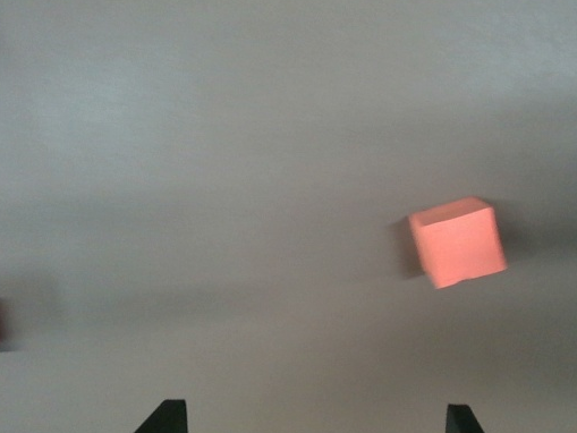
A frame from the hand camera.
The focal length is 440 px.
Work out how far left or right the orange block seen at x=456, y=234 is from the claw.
Estimate: 106 millimeters right.
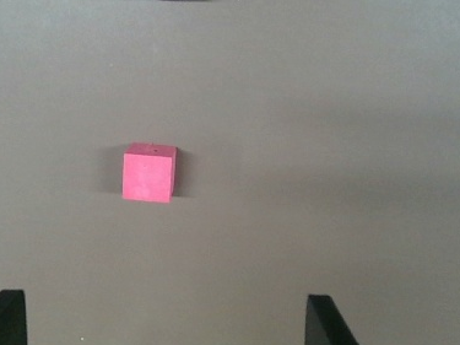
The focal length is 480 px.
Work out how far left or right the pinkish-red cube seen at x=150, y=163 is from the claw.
Estimate: 47 millimeters left.
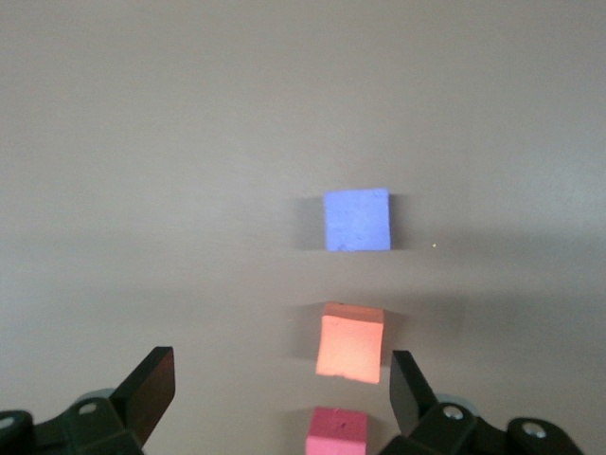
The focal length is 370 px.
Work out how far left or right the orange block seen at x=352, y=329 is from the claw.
Estimate: 56 millimeters right.
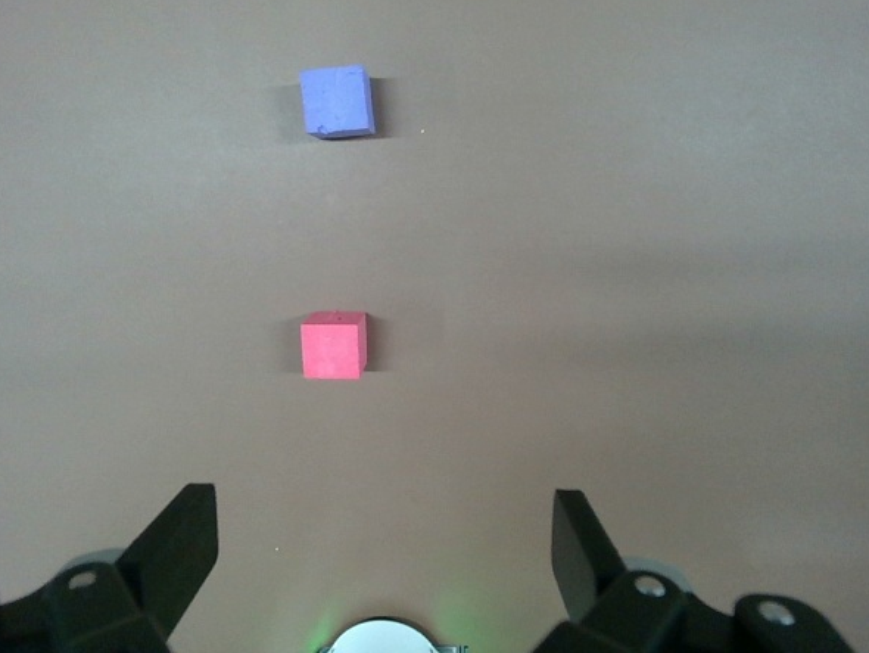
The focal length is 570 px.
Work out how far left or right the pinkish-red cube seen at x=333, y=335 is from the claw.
Estimate: 81 millimeters left.
